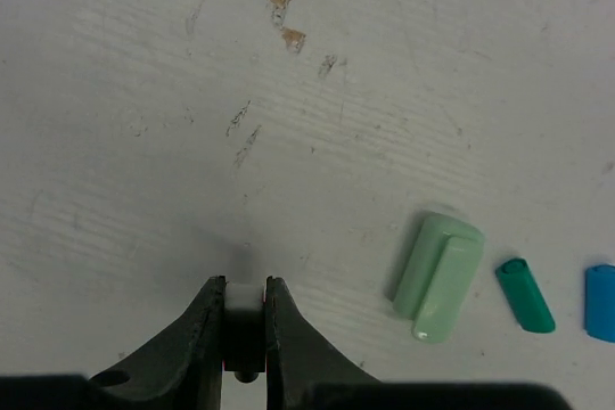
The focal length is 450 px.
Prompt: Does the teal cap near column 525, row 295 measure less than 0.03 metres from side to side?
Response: Yes

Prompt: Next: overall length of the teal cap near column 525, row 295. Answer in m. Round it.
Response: 0.03 metres

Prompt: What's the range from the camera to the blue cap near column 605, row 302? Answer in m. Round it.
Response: 0.18 metres

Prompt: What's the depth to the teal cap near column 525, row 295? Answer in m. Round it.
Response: 0.17 metres

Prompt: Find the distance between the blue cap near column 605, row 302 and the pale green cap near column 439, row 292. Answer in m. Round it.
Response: 0.08 metres

